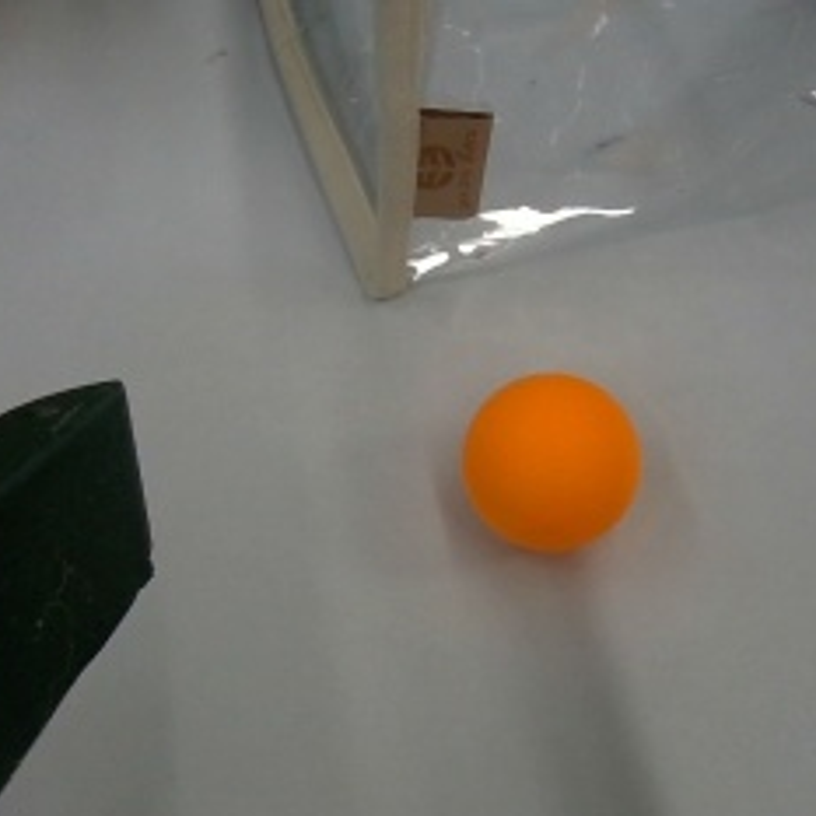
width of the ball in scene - 0.039 m
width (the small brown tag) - 0.016 m
